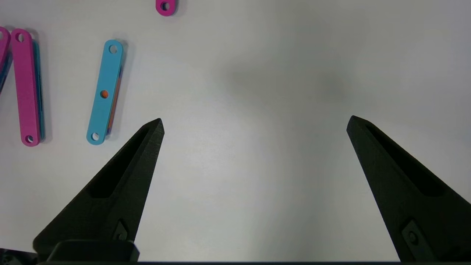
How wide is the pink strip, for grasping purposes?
0.022 m.
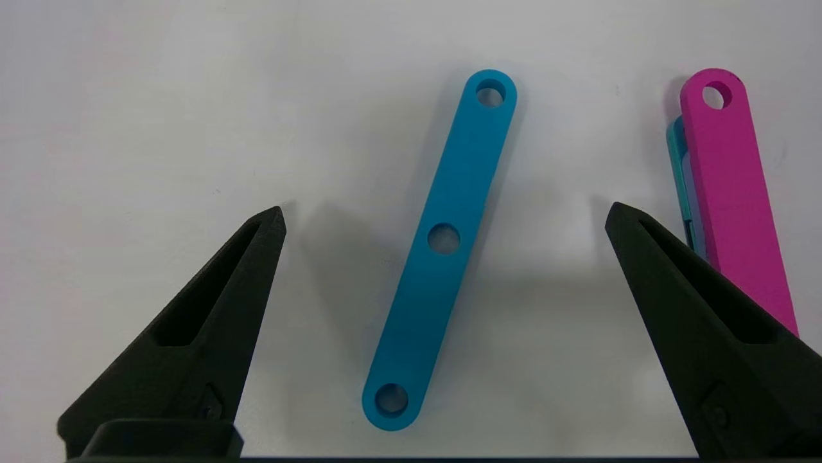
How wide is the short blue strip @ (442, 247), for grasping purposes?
0.018 m.
